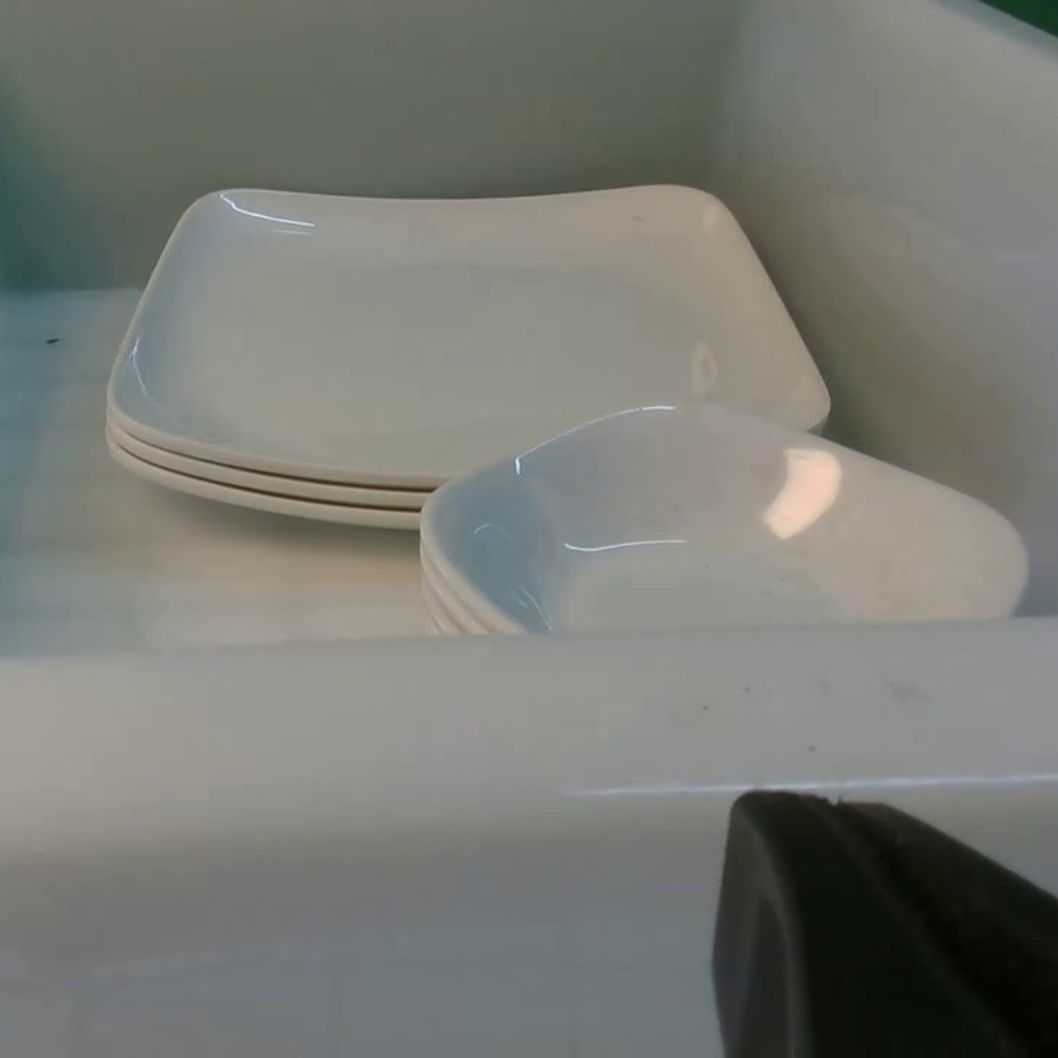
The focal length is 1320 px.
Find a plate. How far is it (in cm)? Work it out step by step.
Position in the image: (375, 340)
Edges: (123, 342), (799, 335)
Span in the image = √((799 − 123)² + (342 − 335)²) = 676 px
Actual span ≈ 23.5 cm
Distance from the camera = focal length × actual span / span in the image = 1320 × 23.5 / 676 = 45.9 cm
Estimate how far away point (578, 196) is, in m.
0.572
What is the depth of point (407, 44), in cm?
55.7
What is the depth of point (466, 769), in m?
0.144
